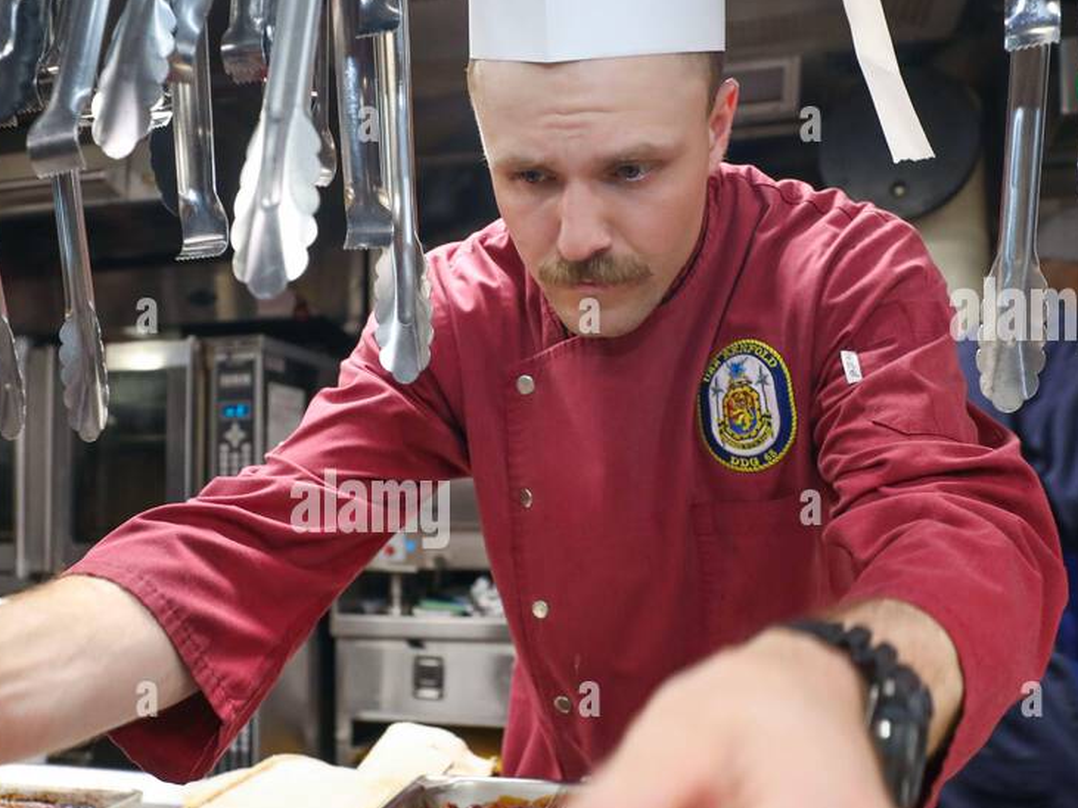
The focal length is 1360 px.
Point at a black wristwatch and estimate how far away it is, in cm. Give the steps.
Position in the image: (887, 708)
Opposite edges: (832, 620), (920, 799)
Apparent size = sqrt((920 - 832)^2 + (799 - 620)^2) = 199 px
Actual size ≈ 7.7 cm
Distance = focal length * actual size / apparent size = 1360 * 7.7 / 199 = 52.6 cm
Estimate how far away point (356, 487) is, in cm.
127.4
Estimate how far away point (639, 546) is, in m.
1.18
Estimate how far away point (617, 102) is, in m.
0.96
